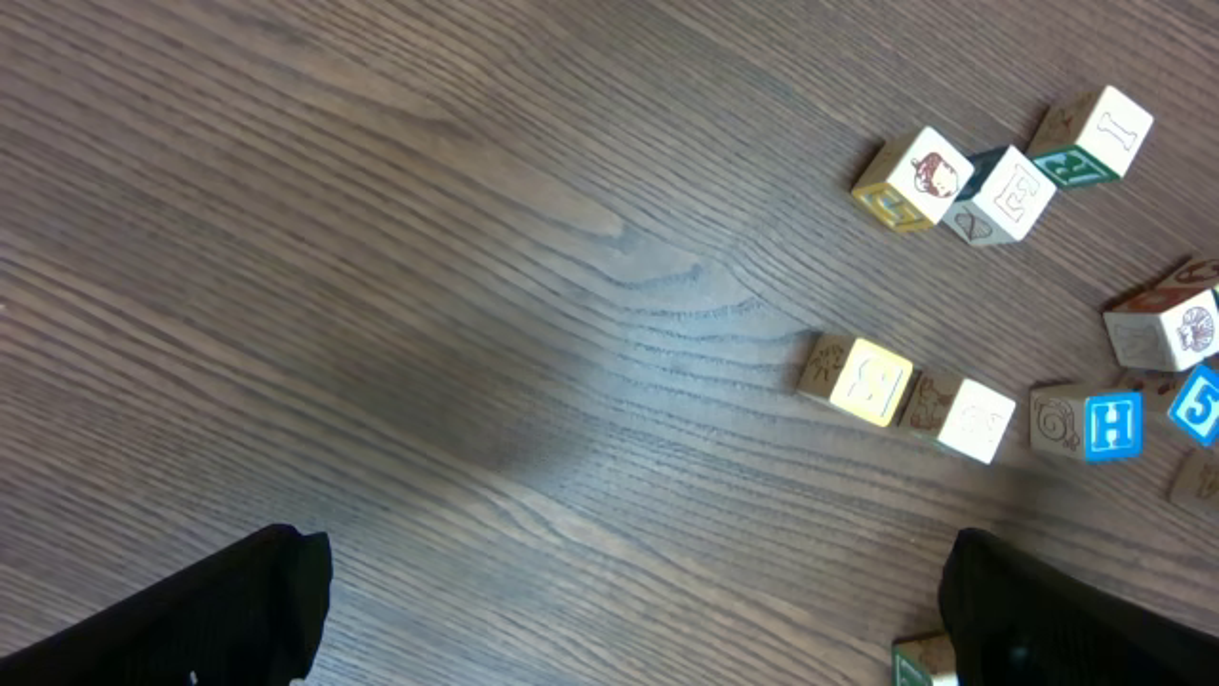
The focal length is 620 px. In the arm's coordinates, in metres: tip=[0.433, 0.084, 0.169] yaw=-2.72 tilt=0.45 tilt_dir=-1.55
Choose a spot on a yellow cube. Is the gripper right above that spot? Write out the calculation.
Yellow cube: at (858, 374)
Spot straight below the gripper: (535, 405)
Offset right in the image ≈ 0.133 m
Offset up in the image ≈ 0.016 m
Image right, in the arm's axes = (cos(yaw), sin(yaw)) = (cos(-2.72), sin(-2.72)) = (-0.912, -0.409)
Image up, in the arm's axes = (-sin(yaw), cos(yaw)) = (0.409, -0.912)
Move = offset right × image right + offset up × image up = 0.133 × (-0.912, -0.409) + 0.016 × (0.409, -0.912) = (-0.115, -0.069) m
New position = tip + move = (0.433, 0.084) + (-0.115, -0.069) = (0.318, 0.015) m
Length of the move = √((-0.115)² + (-0.069)²) = 0.134 m
Lined up (within 0.02 m)? 0.134 ≥ 0.02, so no
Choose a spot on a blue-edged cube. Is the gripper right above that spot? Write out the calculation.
Blue-edged cube: at (1086, 422)
Spot straight below the gripper: (535, 405)
Offset right in the image ≈ 0.251 m
Offset up in the image ≈ -0.007 m
Image right, in the arm's axes = (cos(yaw), sin(yaw)) = (cos(-2.72), sin(-2.72)) = (-0.912, -0.409)
Image up, in the arm's axes = (-sin(yaw), cos(yaw)) = (0.409, -0.912)
Move = offset right × image right + offset up × image up = 0.251 × (-0.912, -0.409) + (-0.007) × (0.409, -0.912) = (-0.232, -0.096) m
New position = tip + move = (0.433, 0.084) + (-0.232, -0.096) = (0.201, -0.012) m
Length of the move = √((-0.232)² + (-0.096)²) = 0.251 m
Lined up (within 0.02 m)? 0.251 ≥ 0.02, so no
